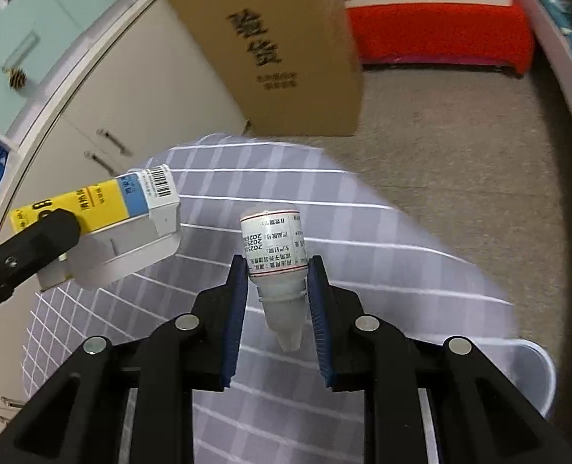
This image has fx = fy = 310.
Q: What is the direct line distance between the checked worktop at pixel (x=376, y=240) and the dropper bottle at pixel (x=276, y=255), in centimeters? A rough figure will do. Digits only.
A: 14
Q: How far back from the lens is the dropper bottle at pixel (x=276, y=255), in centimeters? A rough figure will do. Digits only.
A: 11
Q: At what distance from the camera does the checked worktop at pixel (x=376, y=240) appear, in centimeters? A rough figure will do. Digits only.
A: 24
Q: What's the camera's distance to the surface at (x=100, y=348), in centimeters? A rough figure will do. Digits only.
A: 7
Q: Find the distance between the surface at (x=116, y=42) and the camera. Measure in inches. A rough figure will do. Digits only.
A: 24
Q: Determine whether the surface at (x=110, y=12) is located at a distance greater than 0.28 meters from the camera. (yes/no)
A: Yes.
